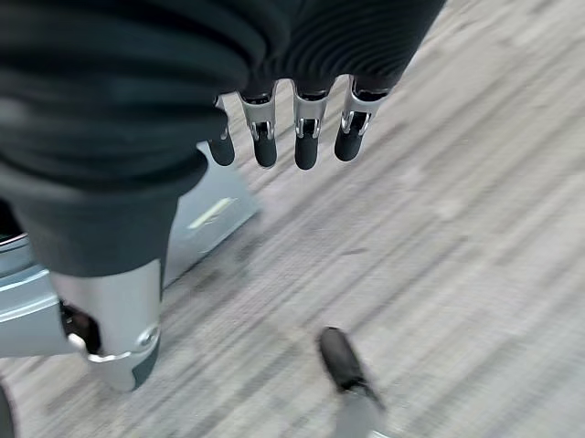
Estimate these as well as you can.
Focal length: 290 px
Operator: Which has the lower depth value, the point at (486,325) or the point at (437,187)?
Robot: point at (486,325)
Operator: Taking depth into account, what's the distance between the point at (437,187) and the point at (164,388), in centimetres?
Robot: 72.0
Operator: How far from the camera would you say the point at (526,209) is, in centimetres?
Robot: 58.3
